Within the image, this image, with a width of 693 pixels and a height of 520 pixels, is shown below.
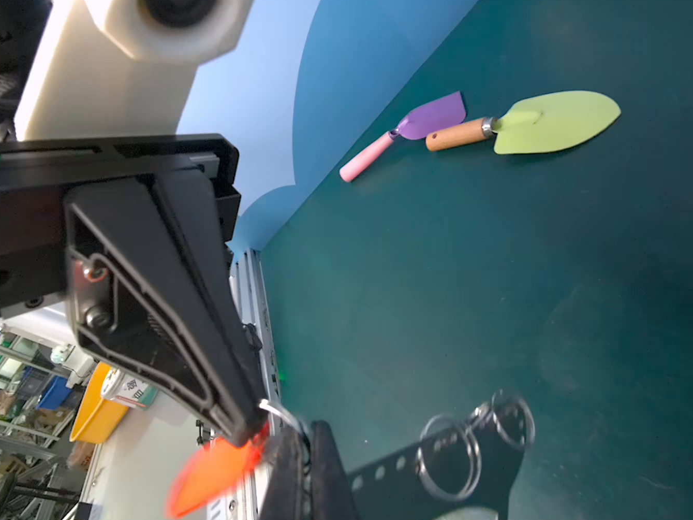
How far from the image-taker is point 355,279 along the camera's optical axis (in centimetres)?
45.7

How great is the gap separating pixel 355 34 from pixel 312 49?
0.077 meters

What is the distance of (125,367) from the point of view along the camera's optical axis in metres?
0.110

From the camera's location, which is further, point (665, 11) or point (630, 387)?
point (665, 11)

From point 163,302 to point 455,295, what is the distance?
29.9cm

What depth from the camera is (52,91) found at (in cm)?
8.5

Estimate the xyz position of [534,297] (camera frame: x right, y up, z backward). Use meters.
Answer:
(0.146, -0.026, -0.301)

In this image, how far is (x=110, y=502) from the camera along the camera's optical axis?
1.971 ft

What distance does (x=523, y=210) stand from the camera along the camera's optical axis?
0.346 metres

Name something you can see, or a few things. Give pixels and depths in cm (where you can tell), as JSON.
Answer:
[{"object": "green shovel", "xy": [555, 119], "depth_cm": 35.7}, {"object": "keyring", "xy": [473, 465]}, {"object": "keys", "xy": [217, 472]}, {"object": "purple shovel", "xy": [435, 113], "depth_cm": 48.9}]

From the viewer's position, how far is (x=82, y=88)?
0.292 ft

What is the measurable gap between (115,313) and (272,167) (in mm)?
595

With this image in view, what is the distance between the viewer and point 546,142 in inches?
13.92

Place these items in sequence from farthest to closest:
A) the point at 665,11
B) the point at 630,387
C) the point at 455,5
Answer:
the point at 455,5 → the point at 665,11 → the point at 630,387

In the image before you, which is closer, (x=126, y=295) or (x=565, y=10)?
(x=126, y=295)

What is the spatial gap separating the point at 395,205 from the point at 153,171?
15.48 inches

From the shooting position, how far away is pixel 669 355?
23.4 cm

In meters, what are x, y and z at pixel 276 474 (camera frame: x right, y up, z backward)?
(-0.015, -0.042, -0.075)
